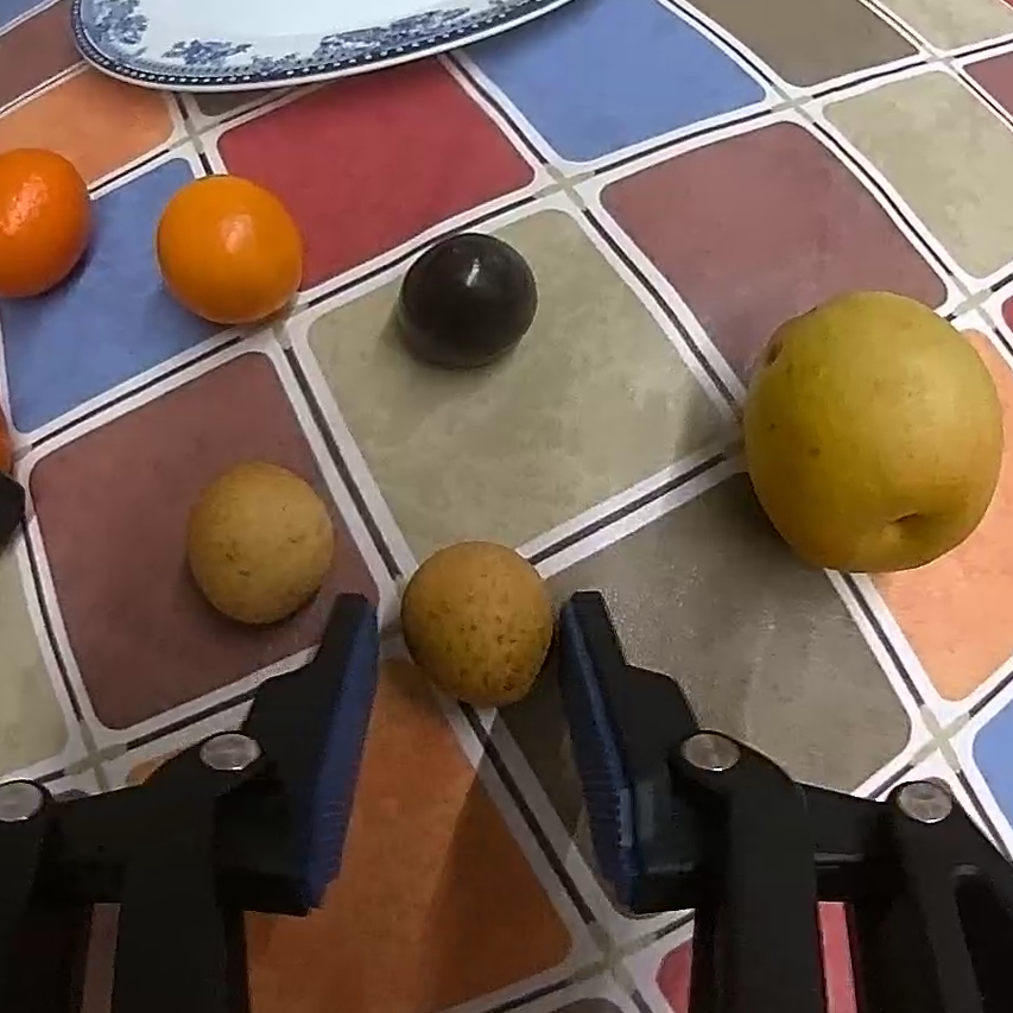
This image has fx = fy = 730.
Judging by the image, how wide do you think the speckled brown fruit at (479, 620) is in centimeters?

2.4 centimetres.

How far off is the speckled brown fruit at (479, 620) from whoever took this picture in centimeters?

11.0 centimetres.

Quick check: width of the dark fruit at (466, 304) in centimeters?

2.7 centimetres.

